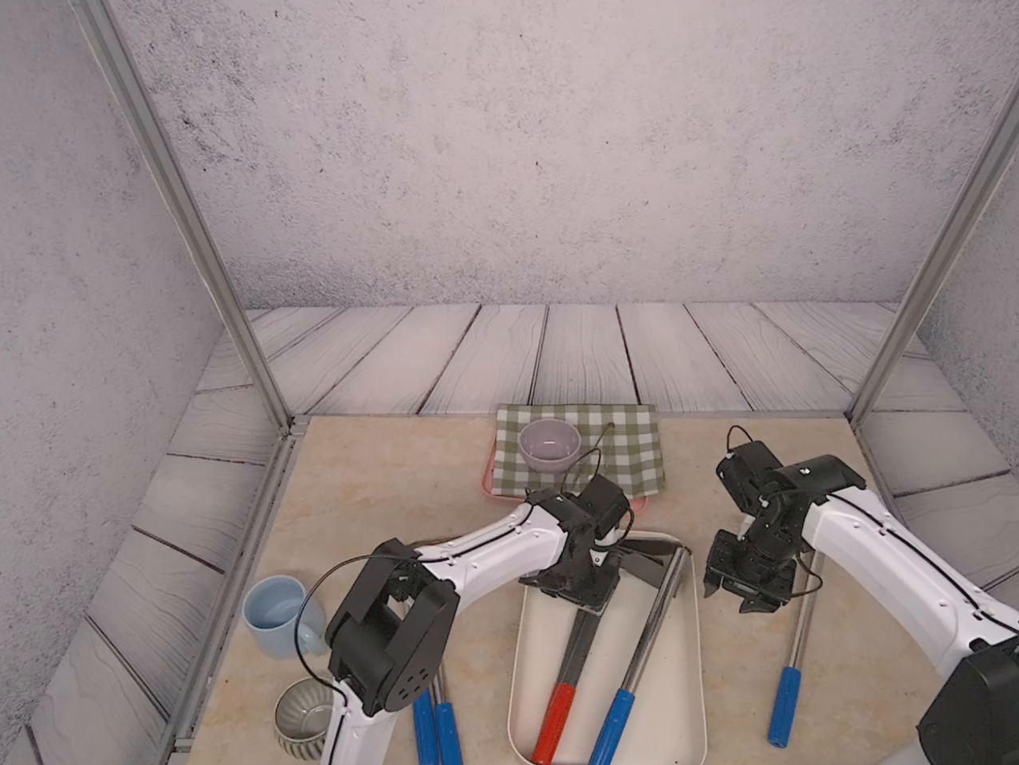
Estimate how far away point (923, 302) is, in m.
1.039
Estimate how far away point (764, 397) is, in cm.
124.6
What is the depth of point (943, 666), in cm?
46.7
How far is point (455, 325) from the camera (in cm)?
110.9
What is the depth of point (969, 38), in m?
0.780
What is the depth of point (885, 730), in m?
0.843
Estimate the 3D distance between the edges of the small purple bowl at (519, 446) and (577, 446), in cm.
11.0
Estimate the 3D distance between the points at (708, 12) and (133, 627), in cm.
109.7
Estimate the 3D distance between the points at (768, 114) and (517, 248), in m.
0.412
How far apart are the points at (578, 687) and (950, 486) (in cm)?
70.1
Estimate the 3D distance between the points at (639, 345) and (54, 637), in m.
0.973
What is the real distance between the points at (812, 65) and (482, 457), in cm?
79.1
